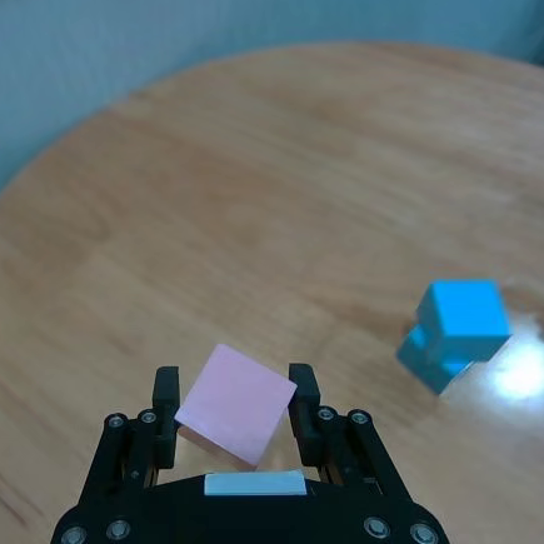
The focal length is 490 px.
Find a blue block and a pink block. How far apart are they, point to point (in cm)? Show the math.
Blue block: pixel (460, 312), depth ≈ 23.0 cm
Pink block: pixel (235, 405), depth ≈ 15.8 cm
Offset across the image ≈ 11.3 cm
Depth offset = 23.0 - 15.8 = 7.2 cm
Total distance = sqrt(offset across the image^2 + depth offset^2) = sqrt(11.3^2 + 7.2^2) = 13.4 cm
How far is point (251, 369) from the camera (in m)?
0.164
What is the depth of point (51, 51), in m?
0.381
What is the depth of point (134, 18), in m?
0.410
